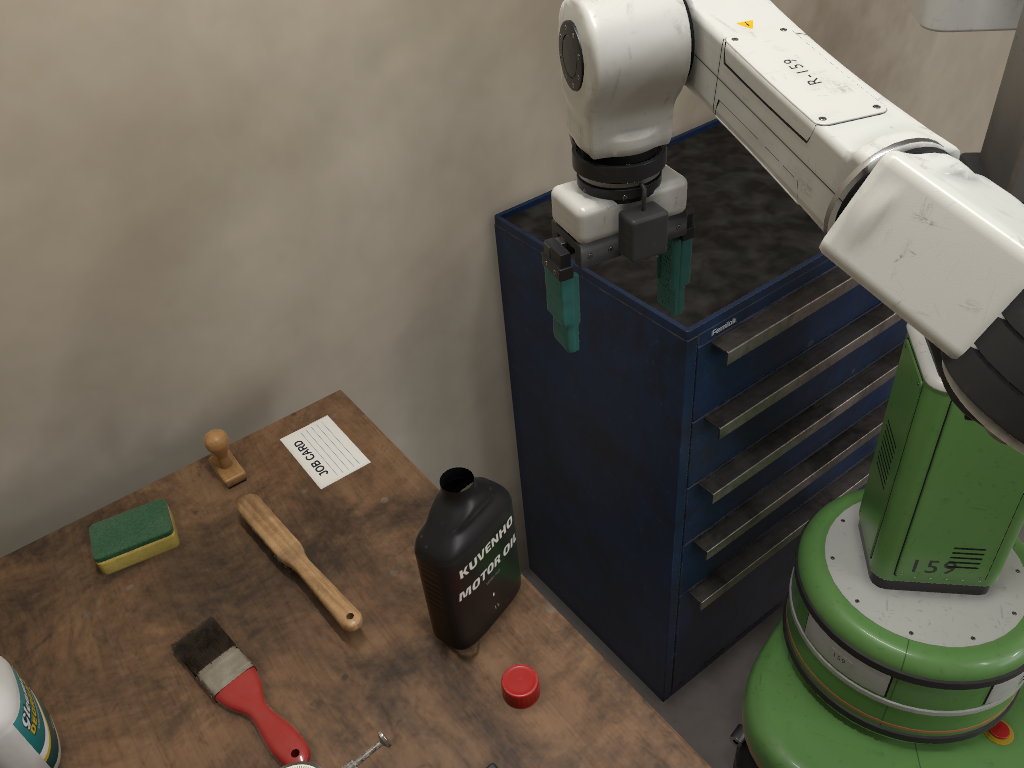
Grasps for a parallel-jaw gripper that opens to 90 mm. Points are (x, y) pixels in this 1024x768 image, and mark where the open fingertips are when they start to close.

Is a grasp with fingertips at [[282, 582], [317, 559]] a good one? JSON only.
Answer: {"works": true}

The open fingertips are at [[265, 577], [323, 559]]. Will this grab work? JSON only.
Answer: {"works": true}

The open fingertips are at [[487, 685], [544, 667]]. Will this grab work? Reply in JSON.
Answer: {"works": true}

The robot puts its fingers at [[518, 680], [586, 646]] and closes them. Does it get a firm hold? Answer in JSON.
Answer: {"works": false, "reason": "finger_hits_object"}

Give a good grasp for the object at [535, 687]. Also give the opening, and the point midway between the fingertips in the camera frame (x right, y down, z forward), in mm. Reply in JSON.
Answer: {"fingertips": [[492, 694], [549, 685]], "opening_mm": 60, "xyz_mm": [10, 315, 888]}

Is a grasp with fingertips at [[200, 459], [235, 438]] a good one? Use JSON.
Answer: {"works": true}

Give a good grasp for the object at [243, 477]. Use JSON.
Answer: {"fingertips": [[201, 459], [237, 441]]}

